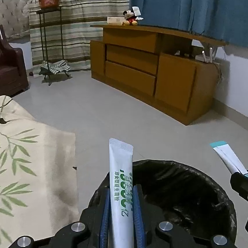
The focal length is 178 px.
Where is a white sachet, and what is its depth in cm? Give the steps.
Position in the image: (121, 174)
Edge pixels: (110, 196), (132, 196)
Size in the image = 132 − 110 = 22 px
Actual size ≈ 1.5 cm
Depth = focal length × actual size / size in the image = 178 × 1.5 / 22 = 12.1 cm
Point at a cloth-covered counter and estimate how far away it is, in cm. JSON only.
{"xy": [26, 162], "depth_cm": 18.5}
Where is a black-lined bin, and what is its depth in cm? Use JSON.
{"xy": [191, 191], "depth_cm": 32.5}
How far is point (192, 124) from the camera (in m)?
1.346
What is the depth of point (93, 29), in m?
1.894
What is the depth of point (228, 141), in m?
1.195
